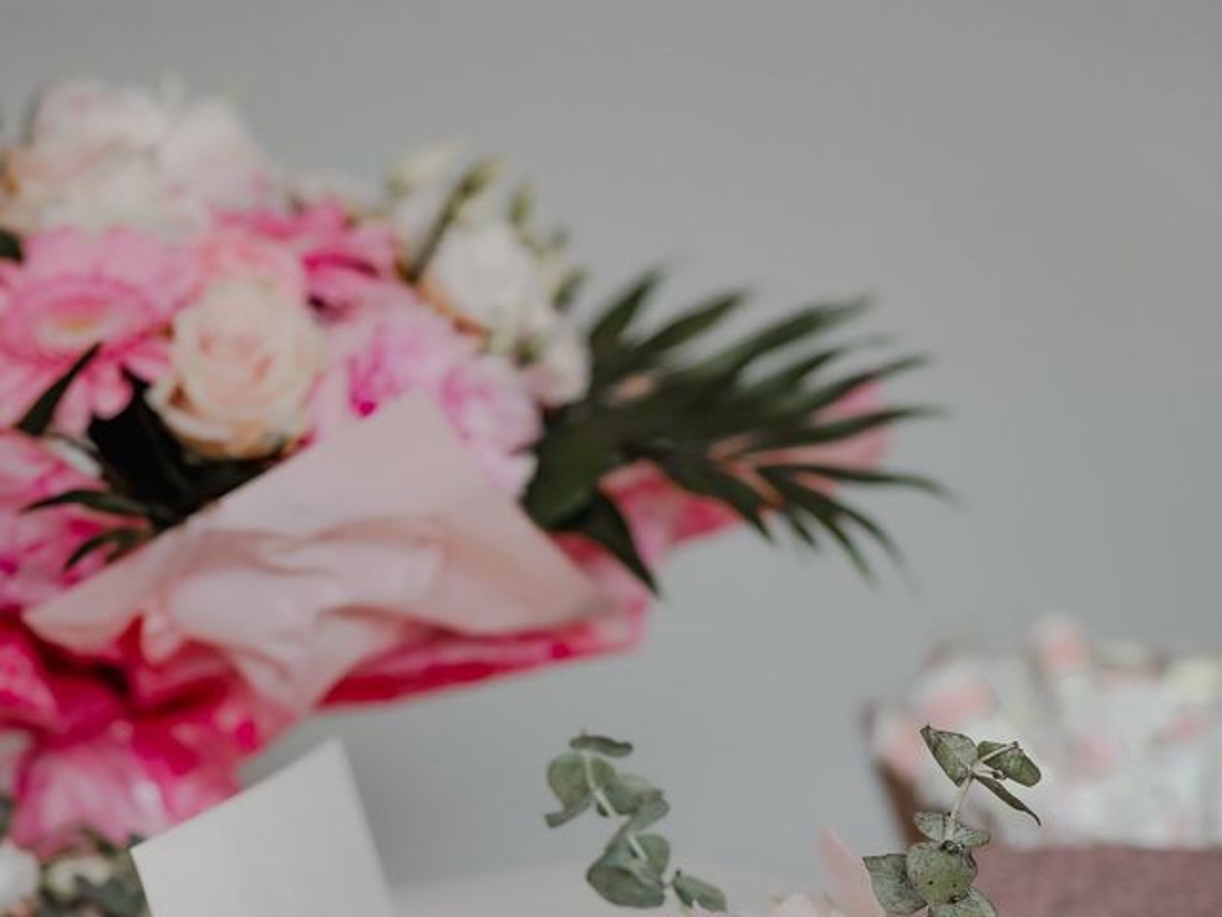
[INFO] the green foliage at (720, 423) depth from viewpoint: 95.5cm.
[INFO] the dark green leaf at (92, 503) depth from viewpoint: 80.0cm.
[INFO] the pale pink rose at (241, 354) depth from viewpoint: 82.6cm.
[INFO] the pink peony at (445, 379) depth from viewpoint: 87.0cm.
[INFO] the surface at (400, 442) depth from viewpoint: 79.5cm.
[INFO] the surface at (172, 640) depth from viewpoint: 82.6cm.
